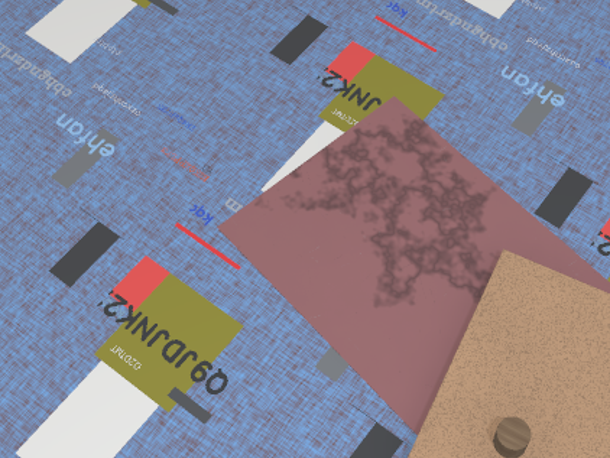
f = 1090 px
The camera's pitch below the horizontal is 60°.
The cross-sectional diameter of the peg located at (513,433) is 1.0 inches.
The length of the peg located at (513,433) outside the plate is 0.8 inches.
